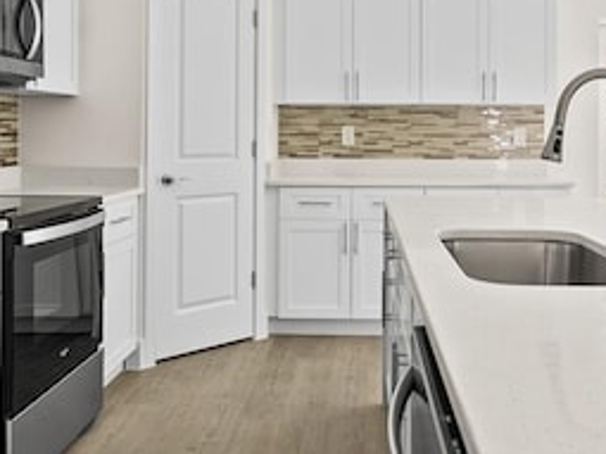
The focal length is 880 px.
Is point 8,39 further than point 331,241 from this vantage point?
No

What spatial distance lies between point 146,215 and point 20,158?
25.4 inches

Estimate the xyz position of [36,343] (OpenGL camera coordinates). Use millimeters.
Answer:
(-799, -347, -2748)

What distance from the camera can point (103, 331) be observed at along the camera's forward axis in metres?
3.45

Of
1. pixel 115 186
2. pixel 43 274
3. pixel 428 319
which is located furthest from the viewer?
pixel 115 186

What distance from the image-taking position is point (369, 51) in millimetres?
4875

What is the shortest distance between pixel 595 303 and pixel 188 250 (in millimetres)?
3243

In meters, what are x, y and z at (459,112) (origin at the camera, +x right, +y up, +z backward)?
(0.92, 0.67, -5.10)

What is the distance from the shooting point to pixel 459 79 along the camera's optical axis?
15.9ft

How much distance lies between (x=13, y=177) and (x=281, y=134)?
5.38ft

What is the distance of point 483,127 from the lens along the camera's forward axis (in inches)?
201

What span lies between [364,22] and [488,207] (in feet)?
8.07

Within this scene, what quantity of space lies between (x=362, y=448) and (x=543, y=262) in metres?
1.18

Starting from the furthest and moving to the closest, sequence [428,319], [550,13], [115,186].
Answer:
[550,13] > [115,186] > [428,319]

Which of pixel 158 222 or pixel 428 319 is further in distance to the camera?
pixel 158 222

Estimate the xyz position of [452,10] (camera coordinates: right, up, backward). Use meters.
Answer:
(0.83, 1.20, -4.80)

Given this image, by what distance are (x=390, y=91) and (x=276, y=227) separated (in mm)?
1001

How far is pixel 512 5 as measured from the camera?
4.78m

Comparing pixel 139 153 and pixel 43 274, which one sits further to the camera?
pixel 139 153

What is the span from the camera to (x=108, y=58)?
4.07 m

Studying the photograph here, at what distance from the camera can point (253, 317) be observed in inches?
183

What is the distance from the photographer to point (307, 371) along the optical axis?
13.3 feet

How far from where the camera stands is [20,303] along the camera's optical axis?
261 cm
